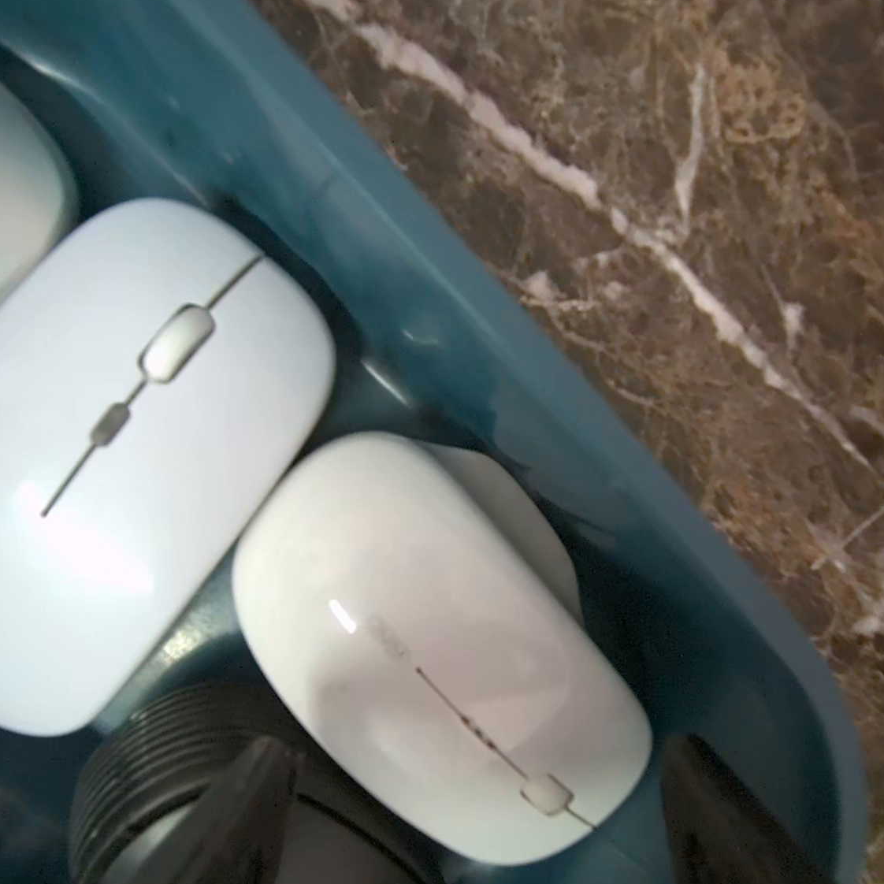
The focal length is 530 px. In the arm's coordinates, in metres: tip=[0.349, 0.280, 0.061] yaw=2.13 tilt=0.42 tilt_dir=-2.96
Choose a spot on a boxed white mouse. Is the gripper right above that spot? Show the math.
Boxed white mouse: at (88, 470)
Spot straight below the gripper: (464, 737)
Error right in the picture ≈ -0.070 m
Error up in the picture ≈ 0.050 m
Picture right, in the arm's axes = (cos(yaw), sin(yaw)) = (cos(2.13), sin(2.13)) = (-0.531, 0.848)
Picture up, in the arm's axes = (-sin(yaw), cos(yaw)) = (-0.848, -0.531)
Move = error right · picture right + error up · picture up = -0.070 · (-0.531, 0.848) + 0.050 · (-0.848, -0.531) = (-0.005, -0.086) m
Target = tip + move = (0.349, 0.280) + (-0.005, -0.086) = (0.344, 0.194) m
Length of the move = √((-0.005)² + (-0.086)²) = 0.086 m
Lined up (within 0.02 m)? 0.086 ≥ 0.02, so no
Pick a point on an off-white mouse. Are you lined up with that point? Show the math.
Off-white mouse: at (441, 648)
Spot straight below the gripper: (464, 737)
Error right in the picture ≈ -0.005 m
Error up in the picture ≈ 0.017 m
Picture right, in the arm's axes = (cos(yaw), sin(yaw)) = (cos(2.13), sin(2.13)) = (-0.531, 0.848)
Picture up, in the arm's axes = (-sin(yaw), cos(yaw)) = (-0.848, -0.531)
Move = error right · picture right + error up · picture up = -0.005 · (-0.531, 0.848) + 0.017 · (-0.848, -0.531) = (-0.012, -0.013) m
Target = tip + move = (0.349, 0.280) + (-0.012, -0.013) = (0.337, 0.267) m
Length of the move = √((-0.012)² + (-0.013)²) = 0.018 m
Lined up (within 0.02 m)? 0.018 < 0.02, so yes
